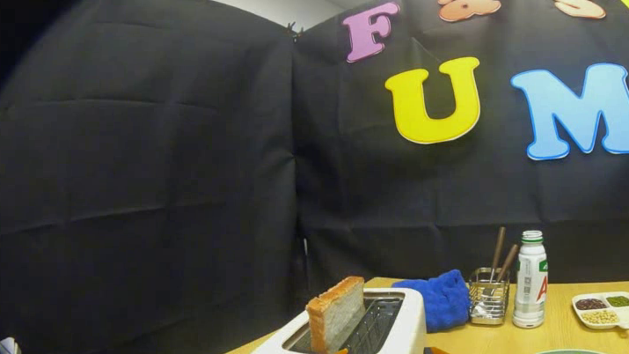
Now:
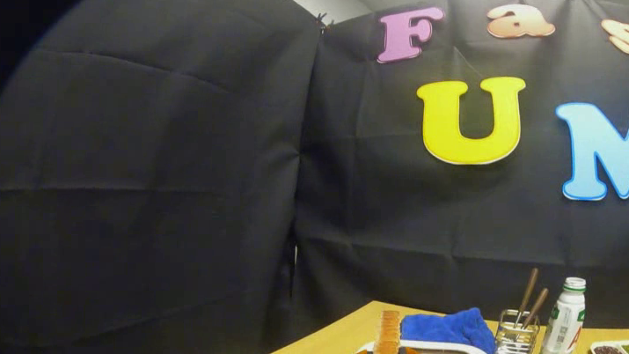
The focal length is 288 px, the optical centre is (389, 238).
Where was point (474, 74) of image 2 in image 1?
[432, 59]
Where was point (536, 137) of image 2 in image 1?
[497, 108]
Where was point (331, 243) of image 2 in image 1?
[333, 230]
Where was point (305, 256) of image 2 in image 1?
[314, 246]
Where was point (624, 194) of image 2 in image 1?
[587, 148]
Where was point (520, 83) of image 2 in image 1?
[474, 61]
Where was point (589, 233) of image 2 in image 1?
[560, 191]
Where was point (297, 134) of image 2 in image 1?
[289, 139]
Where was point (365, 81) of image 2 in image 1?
[340, 81]
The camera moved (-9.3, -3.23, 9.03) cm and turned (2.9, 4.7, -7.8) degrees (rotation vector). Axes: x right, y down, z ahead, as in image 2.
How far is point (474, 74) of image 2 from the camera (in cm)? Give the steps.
Match in image 1: (432, 59)
Lens distortion: too large to triangulate
Depth by eye ~ 70.0 cm
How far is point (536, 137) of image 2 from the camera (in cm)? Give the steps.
Match in image 1: (497, 108)
Lens distortion: too large to triangulate
Depth by eye ~ 63.3 cm
